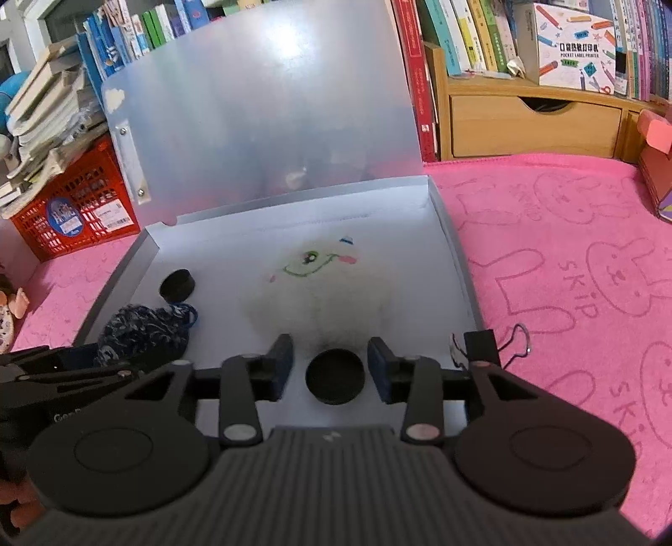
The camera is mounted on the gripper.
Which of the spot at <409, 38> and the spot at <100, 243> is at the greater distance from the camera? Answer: the spot at <100, 243>
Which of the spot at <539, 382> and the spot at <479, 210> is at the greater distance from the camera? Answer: the spot at <479, 210>
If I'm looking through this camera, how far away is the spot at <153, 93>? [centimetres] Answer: 24.9 centimetres
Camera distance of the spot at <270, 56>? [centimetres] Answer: 24.3 centimetres
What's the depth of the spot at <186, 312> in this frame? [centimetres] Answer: 21.2 centimetres
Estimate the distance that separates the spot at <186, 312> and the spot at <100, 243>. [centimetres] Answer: 30.8 centimetres
